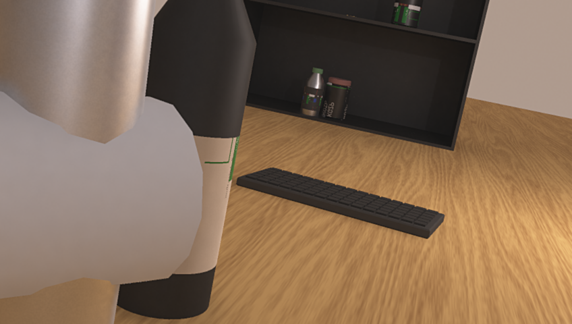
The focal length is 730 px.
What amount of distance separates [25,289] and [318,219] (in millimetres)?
737

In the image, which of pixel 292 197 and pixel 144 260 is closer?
pixel 144 260

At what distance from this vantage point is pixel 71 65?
0.280 m

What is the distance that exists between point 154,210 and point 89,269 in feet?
0.116

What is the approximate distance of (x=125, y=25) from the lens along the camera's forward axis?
29.0cm

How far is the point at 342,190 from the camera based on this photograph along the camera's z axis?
45.09 inches

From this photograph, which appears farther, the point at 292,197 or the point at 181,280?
the point at 292,197

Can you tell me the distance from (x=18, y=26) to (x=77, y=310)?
0.385 ft

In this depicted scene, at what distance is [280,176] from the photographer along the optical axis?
1.155 meters

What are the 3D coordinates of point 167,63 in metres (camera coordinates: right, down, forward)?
(-0.091, -0.076, 0.561)

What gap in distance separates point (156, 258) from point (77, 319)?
4.1 centimetres

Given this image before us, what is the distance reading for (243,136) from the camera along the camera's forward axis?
5.149 feet

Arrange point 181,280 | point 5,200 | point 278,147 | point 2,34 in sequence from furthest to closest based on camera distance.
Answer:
point 278,147
point 181,280
point 2,34
point 5,200

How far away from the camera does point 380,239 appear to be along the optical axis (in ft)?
3.160

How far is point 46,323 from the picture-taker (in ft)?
0.974

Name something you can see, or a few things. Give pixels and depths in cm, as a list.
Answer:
- keyboard [345, 201]: 106.9 cm

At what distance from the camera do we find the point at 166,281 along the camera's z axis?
0.590 metres

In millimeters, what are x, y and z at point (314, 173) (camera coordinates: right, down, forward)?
(52, 20, 1324)
